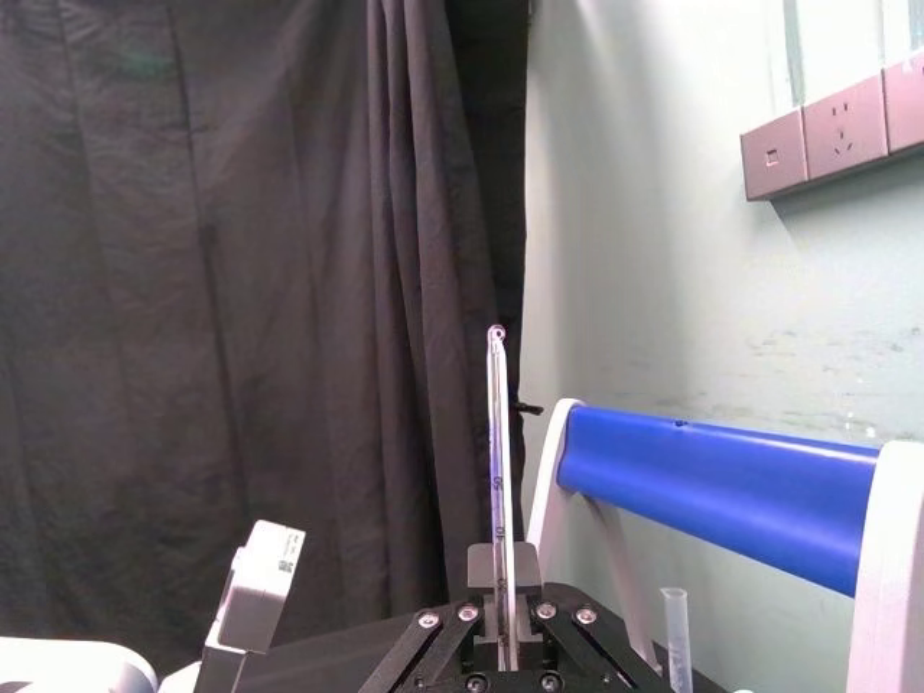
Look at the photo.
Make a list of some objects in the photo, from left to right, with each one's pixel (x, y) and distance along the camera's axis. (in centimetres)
- black curtain: [257, 257]; 108.6 cm
- clear plastic tube: [680, 669]; 43.4 cm
- pink wall socket: [774, 160]; 67.7 cm
- blue and white rack: [843, 519]; 26.8 cm
- pink wall socket: [846, 129]; 59.4 cm

